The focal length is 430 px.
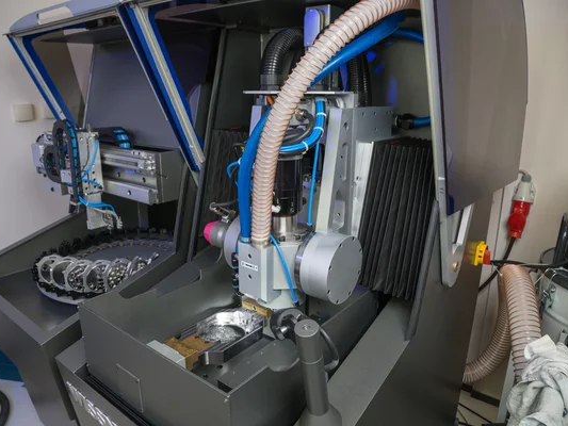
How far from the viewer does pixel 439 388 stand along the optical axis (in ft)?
3.79

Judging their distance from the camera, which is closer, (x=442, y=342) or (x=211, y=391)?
(x=211, y=391)

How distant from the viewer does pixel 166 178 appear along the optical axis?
1314 mm

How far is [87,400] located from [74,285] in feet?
1.52

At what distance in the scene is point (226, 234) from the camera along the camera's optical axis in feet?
3.27

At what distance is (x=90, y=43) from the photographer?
185cm

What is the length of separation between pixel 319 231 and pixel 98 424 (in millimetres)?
694

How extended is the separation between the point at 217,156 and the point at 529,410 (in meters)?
1.02

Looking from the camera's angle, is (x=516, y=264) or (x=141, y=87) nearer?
(x=516, y=264)

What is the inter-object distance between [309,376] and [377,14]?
62cm

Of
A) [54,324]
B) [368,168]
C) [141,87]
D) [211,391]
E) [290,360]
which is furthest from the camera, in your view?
[141,87]

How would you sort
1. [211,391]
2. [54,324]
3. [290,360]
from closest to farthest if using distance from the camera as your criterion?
1. [211,391]
2. [290,360]
3. [54,324]

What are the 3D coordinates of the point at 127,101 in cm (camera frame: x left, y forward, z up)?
(62, 166, 44)

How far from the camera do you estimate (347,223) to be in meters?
0.99

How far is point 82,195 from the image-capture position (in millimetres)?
1401

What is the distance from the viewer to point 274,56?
3.40 feet

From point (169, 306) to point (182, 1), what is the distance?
744 mm

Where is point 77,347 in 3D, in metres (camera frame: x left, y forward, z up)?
(0.54, 1.09, -0.35)

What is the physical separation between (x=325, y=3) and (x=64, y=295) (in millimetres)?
1158

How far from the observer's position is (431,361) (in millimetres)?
1056

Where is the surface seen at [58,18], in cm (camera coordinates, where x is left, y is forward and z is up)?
(69, 127, 59)

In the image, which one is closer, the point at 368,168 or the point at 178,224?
the point at 368,168

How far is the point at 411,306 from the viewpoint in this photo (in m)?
1.00
